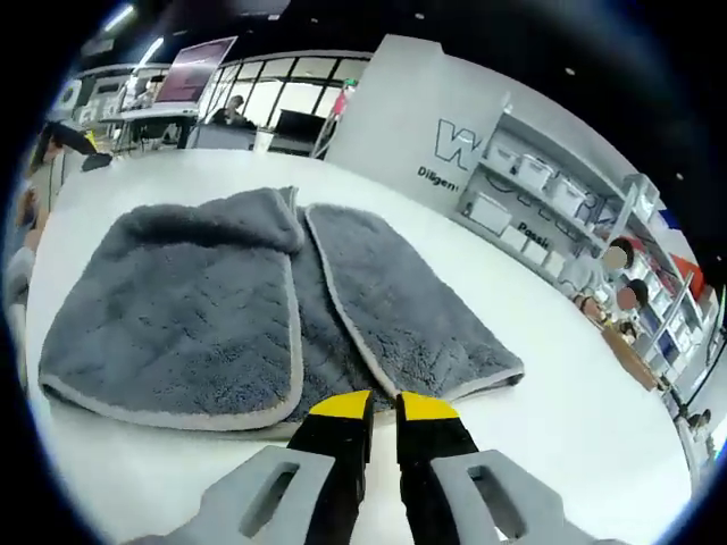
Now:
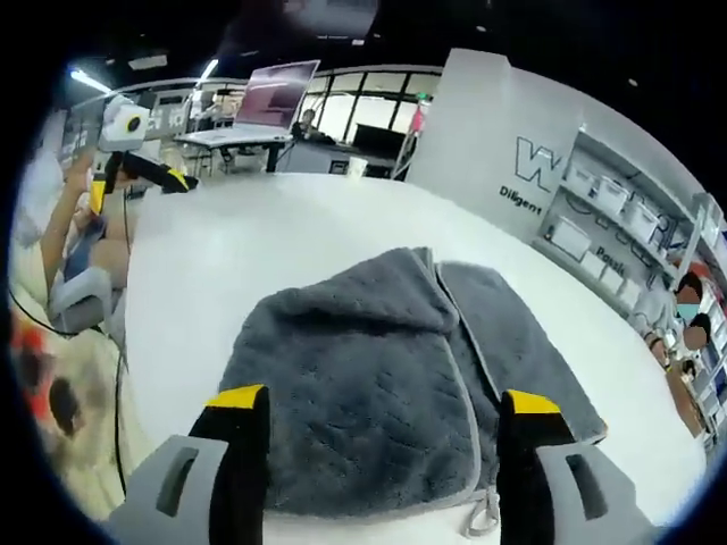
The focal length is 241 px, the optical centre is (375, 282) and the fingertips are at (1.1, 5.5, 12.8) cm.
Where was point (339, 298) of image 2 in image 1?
[177, 212]
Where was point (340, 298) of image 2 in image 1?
[178, 212]
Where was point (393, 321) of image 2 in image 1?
[226, 233]
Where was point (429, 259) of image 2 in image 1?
[292, 195]
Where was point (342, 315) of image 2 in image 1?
[179, 227]
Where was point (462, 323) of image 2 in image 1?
[317, 248]
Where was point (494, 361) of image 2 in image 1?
[349, 284]
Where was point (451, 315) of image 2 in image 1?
[295, 233]
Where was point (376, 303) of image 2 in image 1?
[210, 215]
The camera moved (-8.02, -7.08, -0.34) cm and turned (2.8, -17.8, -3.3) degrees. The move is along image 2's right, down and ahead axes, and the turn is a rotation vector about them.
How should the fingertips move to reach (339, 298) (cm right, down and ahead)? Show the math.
In image 1: (177, 212)
Lens distortion: too large to triangulate
Estimated depth ≈ 19.2 cm
Right of the camera = (x − centre x) × depth ÷ focal length = (339 − 375) × 19.2 ÷ 241 = -2.9 cm
Down from the camera = (y − centre y) × depth ÷ focal length = (298 − 282) × 19.2 ÷ 241 = 1.3 cm
Offset = (right, down, depth) − fingertips = (-2.9, 1.3, 19.2) − (1.1, 5.5, 12.8) = (-4.0, -4.2, 6.4) cm
Would the fingertips close on that exact spot? no
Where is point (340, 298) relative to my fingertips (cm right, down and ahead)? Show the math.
In image 1: (178, 212)
Lens distortion: too large to triangulate
Estimated depth ≈ 19.3 cm
Right of the camera = (x − centre x) × depth ÷ focal length = (340 − 375) × 19.3 ÷ 241 = -2.8 cm
Down from the camera = (y − centre y) × depth ÷ focal length = (298 − 282) × 19.3 ÷ 241 = 1.3 cm
Offset = (right, down, depth) − fingertips = (-2.8, 1.3, 19.3) − (1.1, 5.5, 12.8) = (-3.9, -4.2, 6.5) cm
Would the fingertips close on that exact spot? no
